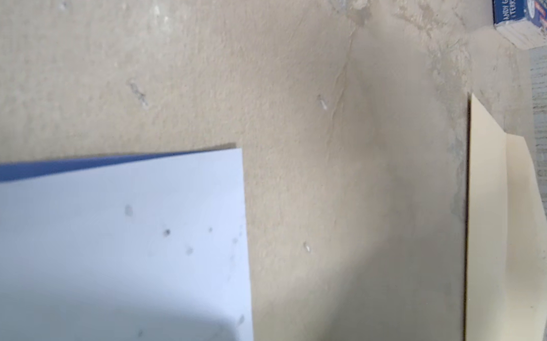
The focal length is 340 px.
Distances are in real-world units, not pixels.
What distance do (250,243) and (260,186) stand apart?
0.056ft

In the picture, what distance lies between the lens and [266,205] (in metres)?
0.113

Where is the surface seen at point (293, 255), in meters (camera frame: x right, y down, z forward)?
(0.006, 0.028, 0.123)

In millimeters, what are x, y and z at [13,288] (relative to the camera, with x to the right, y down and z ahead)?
(-51, 22, 63)

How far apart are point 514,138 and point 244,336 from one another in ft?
1.155

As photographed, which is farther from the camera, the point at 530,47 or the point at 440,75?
the point at 530,47

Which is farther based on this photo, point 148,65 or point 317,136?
point 317,136

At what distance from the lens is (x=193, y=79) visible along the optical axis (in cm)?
9.3

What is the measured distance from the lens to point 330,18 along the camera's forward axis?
14.2 cm

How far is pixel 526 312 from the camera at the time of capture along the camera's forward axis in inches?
13.08

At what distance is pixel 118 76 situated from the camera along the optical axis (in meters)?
0.077

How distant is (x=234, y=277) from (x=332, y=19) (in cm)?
10.5

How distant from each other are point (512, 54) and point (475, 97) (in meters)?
0.174

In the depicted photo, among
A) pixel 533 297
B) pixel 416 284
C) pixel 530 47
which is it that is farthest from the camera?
pixel 530 47

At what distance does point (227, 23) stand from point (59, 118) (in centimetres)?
5.6

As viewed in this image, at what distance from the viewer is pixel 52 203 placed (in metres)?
0.067

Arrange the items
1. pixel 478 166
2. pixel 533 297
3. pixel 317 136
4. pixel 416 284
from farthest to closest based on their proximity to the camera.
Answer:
pixel 533 297 → pixel 478 166 → pixel 416 284 → pixel 317 136

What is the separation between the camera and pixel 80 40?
7.1 centimetres

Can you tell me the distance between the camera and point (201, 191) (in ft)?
0.310

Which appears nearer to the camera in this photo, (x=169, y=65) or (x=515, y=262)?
(x=169, y=65)

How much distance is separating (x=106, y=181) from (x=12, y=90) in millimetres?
25

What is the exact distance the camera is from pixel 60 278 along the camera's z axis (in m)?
0.069

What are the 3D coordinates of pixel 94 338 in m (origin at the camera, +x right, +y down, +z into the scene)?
(-0.040, 0.035, 0.074)
